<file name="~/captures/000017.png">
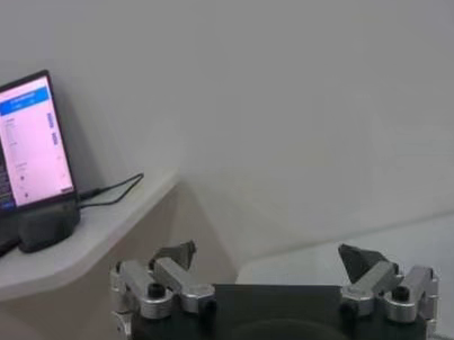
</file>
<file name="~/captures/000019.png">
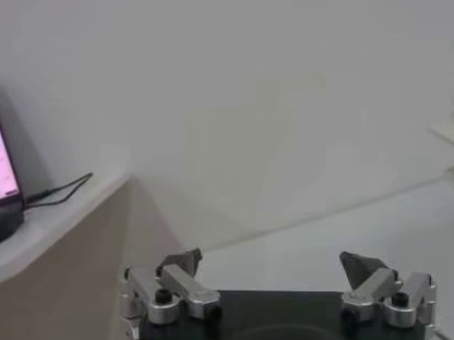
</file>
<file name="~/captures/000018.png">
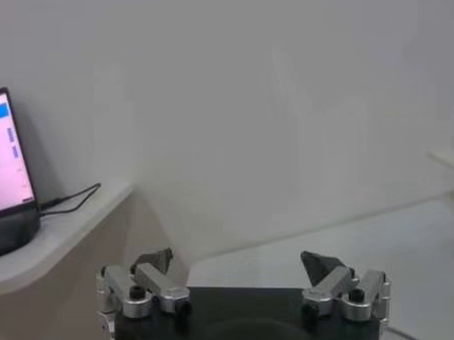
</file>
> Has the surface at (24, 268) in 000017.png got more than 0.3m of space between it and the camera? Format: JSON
{"answer": true}
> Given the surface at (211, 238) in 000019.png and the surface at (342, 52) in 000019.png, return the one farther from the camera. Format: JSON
{"answer": "surface at (211, 238) in 000019.png"}
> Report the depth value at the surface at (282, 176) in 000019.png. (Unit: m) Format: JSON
{"answer_m": 0.672}
